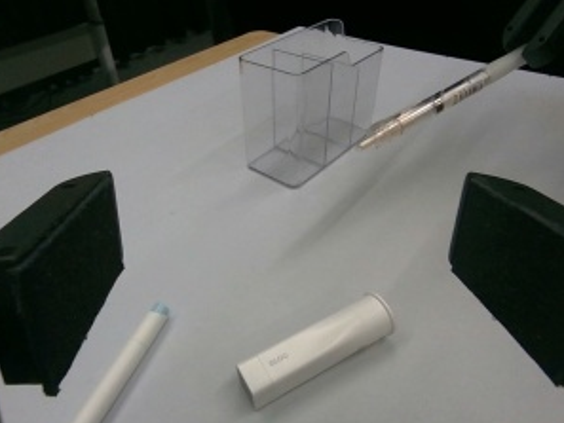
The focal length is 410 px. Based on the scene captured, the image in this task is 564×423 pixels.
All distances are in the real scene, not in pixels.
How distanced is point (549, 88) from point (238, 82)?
37.4 cm

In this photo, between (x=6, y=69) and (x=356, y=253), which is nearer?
(x=356, y=253)

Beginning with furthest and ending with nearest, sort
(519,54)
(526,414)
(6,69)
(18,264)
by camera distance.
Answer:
(6,69)
(519,54)
(526,414)
(18,264)

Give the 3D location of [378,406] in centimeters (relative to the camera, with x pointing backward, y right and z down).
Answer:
(-21.5, 5.0, 10.1)

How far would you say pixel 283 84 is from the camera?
11.92 inches

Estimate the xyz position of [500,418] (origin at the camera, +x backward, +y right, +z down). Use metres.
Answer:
(-0.211, 0.108, 0.103)

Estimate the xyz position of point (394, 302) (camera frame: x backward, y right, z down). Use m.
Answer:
(-0.266, 0.071, 0.058)

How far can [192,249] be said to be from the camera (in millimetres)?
305

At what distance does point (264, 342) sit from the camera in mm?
245

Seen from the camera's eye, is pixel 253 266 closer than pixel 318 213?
Yes

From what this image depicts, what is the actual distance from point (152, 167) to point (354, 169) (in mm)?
190

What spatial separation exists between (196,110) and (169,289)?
26.7 cm

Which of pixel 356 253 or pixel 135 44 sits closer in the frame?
pixel 356 253

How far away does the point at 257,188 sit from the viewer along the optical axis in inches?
14.23

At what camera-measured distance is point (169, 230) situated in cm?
32.1

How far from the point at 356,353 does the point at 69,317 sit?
19.4cm

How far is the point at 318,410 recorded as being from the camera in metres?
0.214

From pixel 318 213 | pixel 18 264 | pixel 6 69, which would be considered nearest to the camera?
pixel 18 264

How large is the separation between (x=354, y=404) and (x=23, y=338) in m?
0.190

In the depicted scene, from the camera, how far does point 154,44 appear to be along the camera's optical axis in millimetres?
2638

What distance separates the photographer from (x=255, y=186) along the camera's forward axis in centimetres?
36.3

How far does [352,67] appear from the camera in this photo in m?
0.340

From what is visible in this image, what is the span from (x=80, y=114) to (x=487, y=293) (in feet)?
1.773
